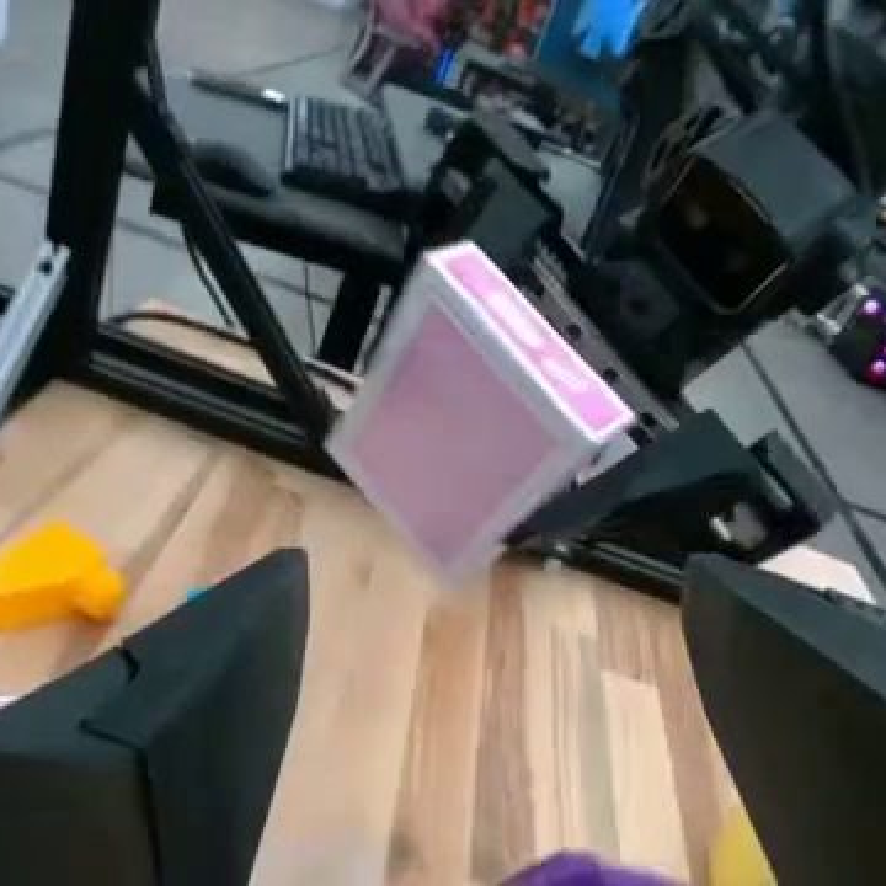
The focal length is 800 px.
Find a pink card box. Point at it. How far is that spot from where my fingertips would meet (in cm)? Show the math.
Where the fingertips would meet: pixel (501, 583), depth ≈ 10.9 cm
Pink card box: pixel (486, 414), depth ≈ 21.6 cm
Ahead = object depth - fingertip depth = 21.6 - 10.9 = 10.7 cm
Right of the fingertips ≈ 0.6 cm
Down from the fingertips ≈ -2.7 cm
Distance = √(ahead² + right² + down²) = √(10.7² + 0.6² + (-2.7)²) = 11.1 cm
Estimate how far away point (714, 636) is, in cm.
9.6
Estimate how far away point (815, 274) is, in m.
0.245
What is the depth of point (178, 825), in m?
0.065
